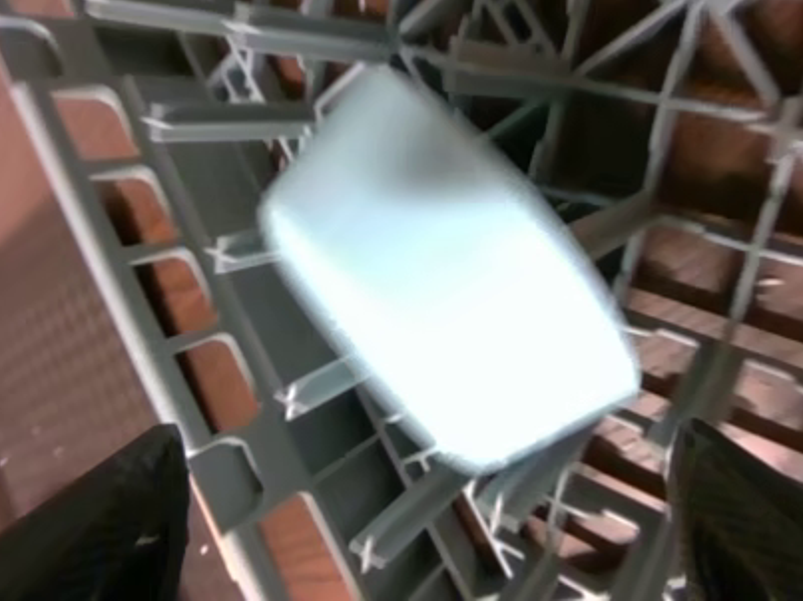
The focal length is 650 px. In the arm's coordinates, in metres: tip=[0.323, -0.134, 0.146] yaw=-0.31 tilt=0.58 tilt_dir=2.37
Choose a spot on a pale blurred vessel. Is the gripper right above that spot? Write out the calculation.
Pale blurred vessel: pixel (445, 291)
Going straight down, the gripper lands at: (567, 357)
Gap right in the picture ≈ -0.025 m
Gap up in the picture ≈ 0.014 m
Picture right, in the arm's axes = (cos(yaw), sin(yaw)) = (cos(-0.31), sin(-0.31)) = (0.952, -0.305)
Picture up, in the arm's axes = (-sin(yaw), cos(yaw)) = (0.305, 0.952)
Move = gap right · picture right + gap up · picture up = -0.025 · (0.952, -0.305) + 0.014 · (0.305, 0.952) = (-0.020, 0.021) m
Target = tip + move = (0.323, -0.134) + (-0.020, 0.021) = (0.303, -0.113) m
Length of the move = √((-0.020)² + 0.021²) = 0.029 m
Lined up (within 0.02 m)? 0.029 ≥ 0.02, so no
